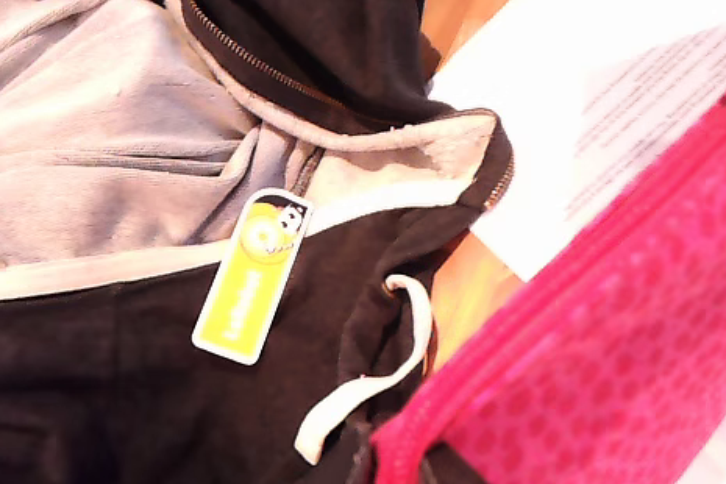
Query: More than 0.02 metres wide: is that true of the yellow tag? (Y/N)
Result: Y
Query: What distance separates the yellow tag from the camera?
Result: 0.382 metres
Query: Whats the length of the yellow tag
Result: 0.100 metres
